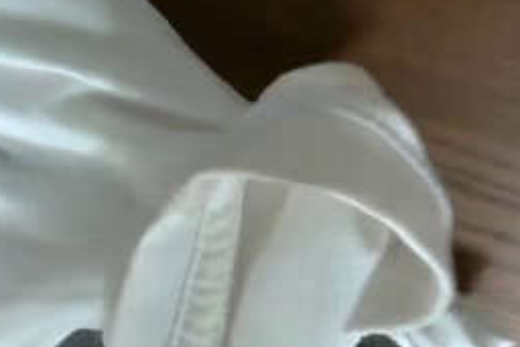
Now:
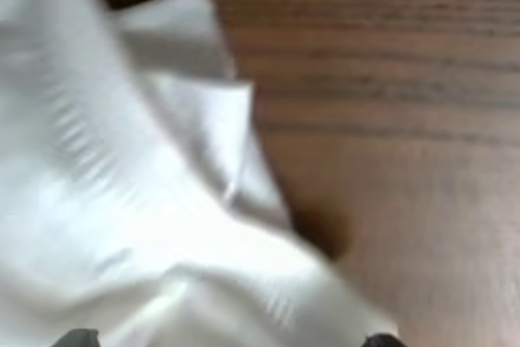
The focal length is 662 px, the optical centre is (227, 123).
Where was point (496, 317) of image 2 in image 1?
out of view
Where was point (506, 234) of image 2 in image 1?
out of view
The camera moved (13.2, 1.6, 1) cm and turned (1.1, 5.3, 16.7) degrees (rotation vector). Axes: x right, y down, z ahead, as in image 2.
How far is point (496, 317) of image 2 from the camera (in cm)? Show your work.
Same point in image 1: out of view, so can't triangulate
Estimated depth ≈ 19.2 cm
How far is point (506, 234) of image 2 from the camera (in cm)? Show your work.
Same point in image 1: out of view, so can't triangulate
Estimated depth ≈ 18.1 cm
